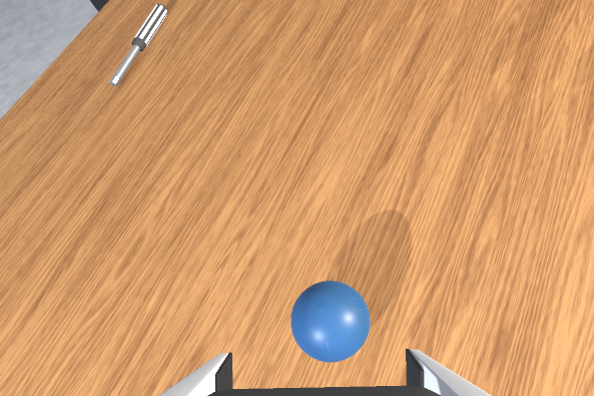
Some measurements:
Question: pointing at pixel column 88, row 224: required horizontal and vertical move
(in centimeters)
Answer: left by 23.7 centimeters, then up by 5.1 centimeters

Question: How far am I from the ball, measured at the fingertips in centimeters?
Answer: 11.7 centimeters

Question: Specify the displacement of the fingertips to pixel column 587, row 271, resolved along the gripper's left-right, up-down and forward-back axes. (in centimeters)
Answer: right by 19.6 centimeters, then up by 1.9 centimeters, then forward by 14.9 centimeters

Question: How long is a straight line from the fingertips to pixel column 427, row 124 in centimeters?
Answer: 30.2 centimeters

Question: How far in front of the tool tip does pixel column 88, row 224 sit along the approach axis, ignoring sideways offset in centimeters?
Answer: 27.9 centimeters

